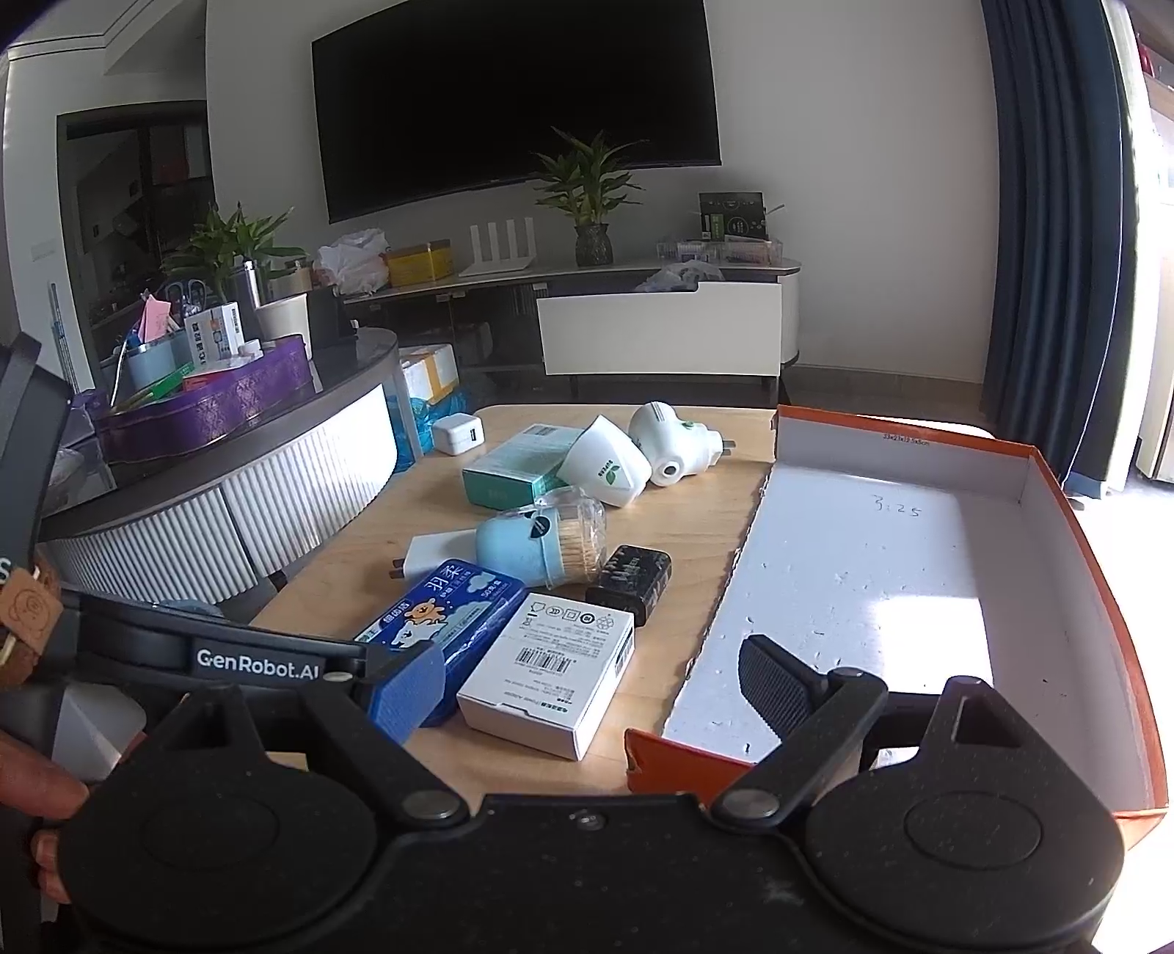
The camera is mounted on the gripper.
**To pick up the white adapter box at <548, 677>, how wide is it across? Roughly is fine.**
Approximately 6 centimeters

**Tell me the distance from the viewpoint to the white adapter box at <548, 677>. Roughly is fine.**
Approximately 23 centimeters

